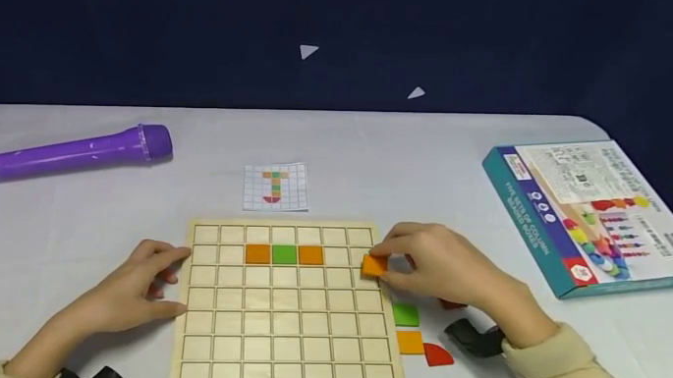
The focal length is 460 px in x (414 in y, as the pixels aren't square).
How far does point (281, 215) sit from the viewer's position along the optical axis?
1.788ft

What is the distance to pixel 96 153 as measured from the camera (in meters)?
0.523

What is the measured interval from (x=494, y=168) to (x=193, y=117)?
400 mm

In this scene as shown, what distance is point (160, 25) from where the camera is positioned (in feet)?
1.806

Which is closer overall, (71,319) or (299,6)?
(71,319)

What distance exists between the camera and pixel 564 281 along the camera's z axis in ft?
1.725

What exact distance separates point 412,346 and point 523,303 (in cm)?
11.7

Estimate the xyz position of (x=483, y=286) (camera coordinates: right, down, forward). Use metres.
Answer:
(0.122, 0.092, 0.404)

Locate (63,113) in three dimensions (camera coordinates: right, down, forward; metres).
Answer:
(-0.370, -0.115, 0.599)

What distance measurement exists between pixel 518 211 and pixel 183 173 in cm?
40.7

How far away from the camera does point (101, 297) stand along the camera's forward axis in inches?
14.25

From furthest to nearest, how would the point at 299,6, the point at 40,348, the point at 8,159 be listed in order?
the point at 299,6 > the point at 8,159 > the point at 40,348

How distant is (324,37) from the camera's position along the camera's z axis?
613 millimetres

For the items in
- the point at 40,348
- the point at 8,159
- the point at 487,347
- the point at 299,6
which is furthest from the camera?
the point at 299,6

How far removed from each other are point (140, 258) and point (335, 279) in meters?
0.205

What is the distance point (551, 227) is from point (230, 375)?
40.0 cm

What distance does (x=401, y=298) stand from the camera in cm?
49.4

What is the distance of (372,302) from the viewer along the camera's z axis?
0.483 m

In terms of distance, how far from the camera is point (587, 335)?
51.1 centimetres

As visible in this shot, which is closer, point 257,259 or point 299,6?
point 257,259

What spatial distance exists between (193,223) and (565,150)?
0.482 m

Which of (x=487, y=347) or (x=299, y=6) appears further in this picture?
(x=299, y=6)

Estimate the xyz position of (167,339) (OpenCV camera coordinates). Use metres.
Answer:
(-0.162, 0.160, 0.412)
